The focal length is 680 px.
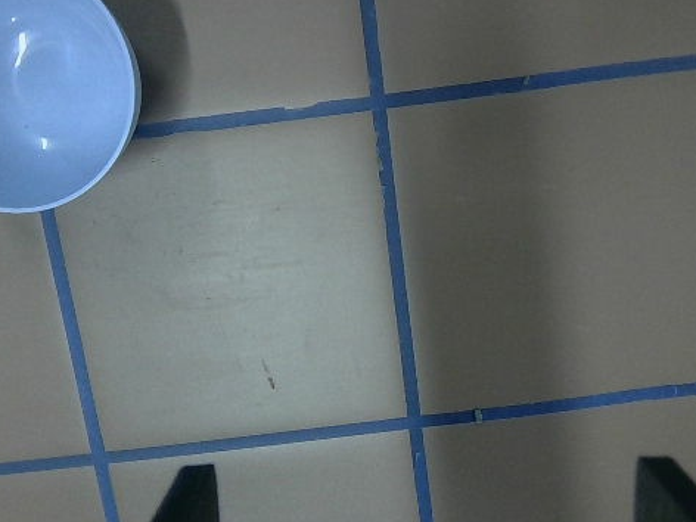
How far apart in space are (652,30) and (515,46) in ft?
0.304

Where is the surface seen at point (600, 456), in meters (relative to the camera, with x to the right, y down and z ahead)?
(0.193, 0.149, 0.523)

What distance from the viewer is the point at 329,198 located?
48.0 cm

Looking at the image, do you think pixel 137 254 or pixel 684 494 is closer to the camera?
pixel 684 494

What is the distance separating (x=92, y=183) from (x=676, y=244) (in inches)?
15.51

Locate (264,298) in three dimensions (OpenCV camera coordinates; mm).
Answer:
(-60, 27, 499)

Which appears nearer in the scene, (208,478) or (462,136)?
(208,478)

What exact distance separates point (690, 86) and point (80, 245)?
0.439 meters

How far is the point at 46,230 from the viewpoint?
491 mm

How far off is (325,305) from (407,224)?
0.084 meters

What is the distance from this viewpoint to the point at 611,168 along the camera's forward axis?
47.1 centimetres

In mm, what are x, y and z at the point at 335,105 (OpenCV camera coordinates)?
(-9, -107, 465)

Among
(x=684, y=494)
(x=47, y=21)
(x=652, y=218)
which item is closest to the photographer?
(x=684, y=494)

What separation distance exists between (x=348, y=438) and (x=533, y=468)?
143mm

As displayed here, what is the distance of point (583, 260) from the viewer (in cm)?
48.7

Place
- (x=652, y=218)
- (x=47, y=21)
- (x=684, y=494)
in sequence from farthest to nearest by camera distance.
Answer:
(x=652, y=218) → (x=47, y=21) → (x=684, y=494)

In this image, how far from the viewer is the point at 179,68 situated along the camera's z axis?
0.461 metres

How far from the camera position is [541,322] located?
49.9cm

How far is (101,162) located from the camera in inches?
16.81

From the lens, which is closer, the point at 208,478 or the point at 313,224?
the point at 208,478

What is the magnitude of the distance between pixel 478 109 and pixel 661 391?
253 mm

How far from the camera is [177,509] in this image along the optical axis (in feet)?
0.421

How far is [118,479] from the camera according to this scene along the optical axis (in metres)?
0.536
